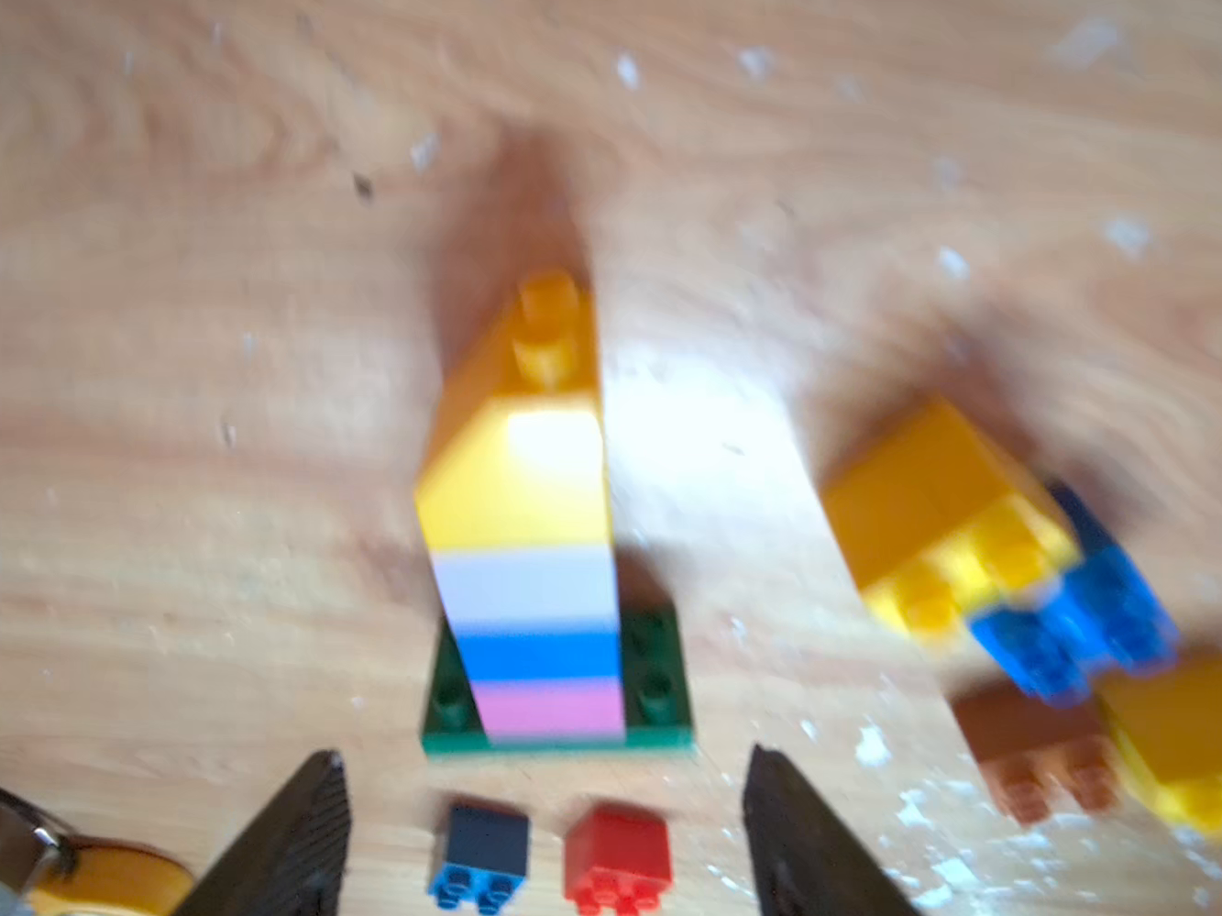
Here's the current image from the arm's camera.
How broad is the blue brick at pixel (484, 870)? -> 3.1 cm
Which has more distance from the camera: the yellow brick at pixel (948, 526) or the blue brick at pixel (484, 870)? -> the blue brick
